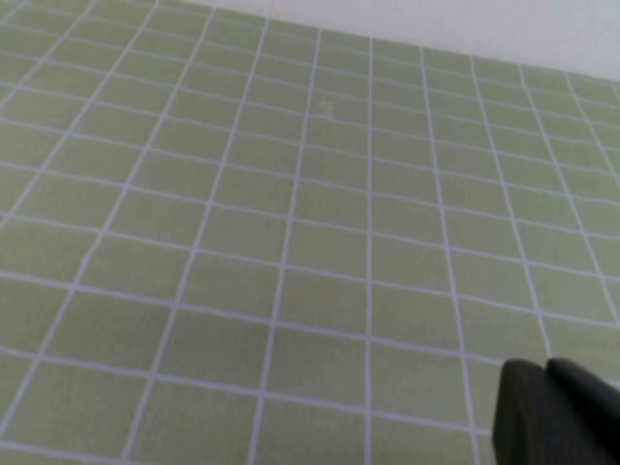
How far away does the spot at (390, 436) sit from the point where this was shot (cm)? 26.4
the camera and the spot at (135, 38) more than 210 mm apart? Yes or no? yes
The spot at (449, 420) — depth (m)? 0.276
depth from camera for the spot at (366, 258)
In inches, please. 13.5
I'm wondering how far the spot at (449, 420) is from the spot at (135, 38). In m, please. 0.375
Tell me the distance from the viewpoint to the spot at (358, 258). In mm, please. 342
